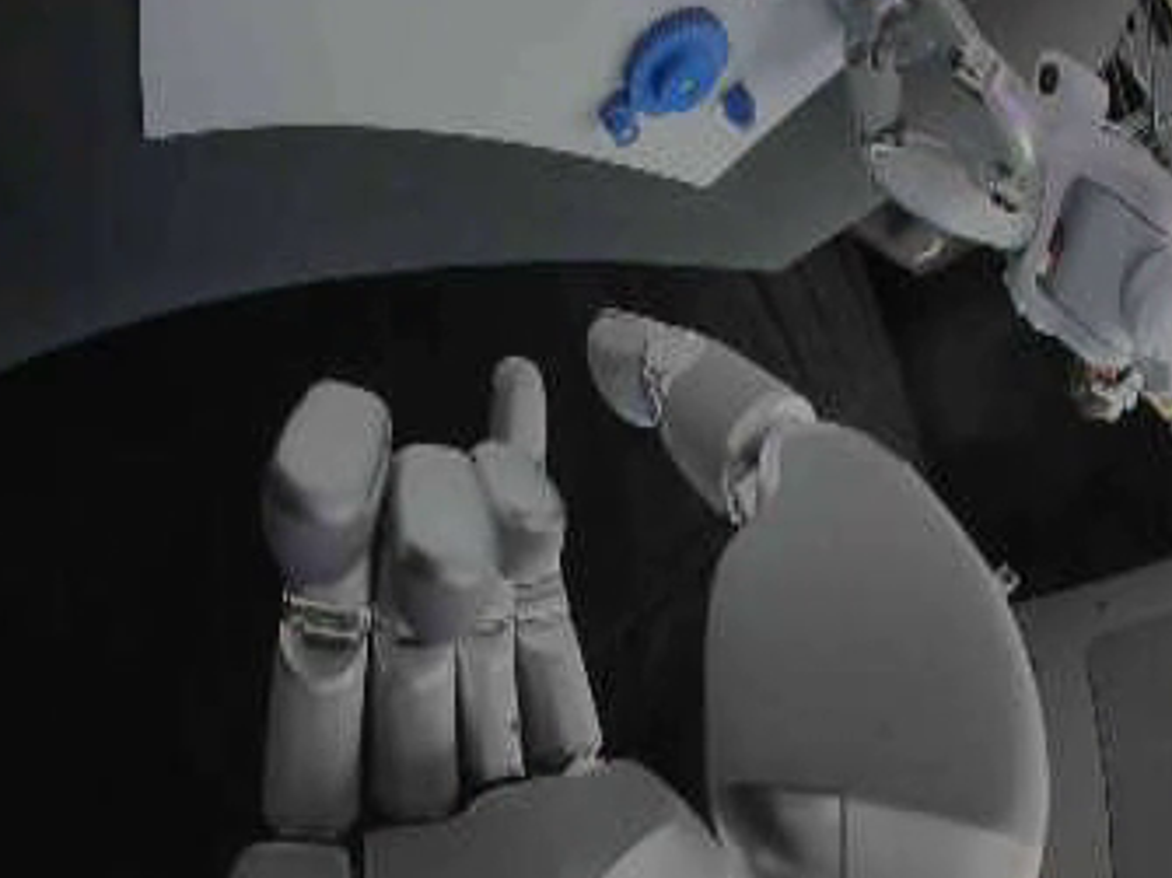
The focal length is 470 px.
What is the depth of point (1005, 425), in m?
2.058
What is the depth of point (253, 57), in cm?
11.6
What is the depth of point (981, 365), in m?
2.088
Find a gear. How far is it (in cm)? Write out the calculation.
Pixel: (673, 57)
Endpoints: (678, 12), (678, 110)
Apparent size = 110 - 12 = 98 px
Physical size: about 4.5 cm
Depth = focal length * physical size / apparent size = 470 * 4.5 / 98 = 21.6 cm
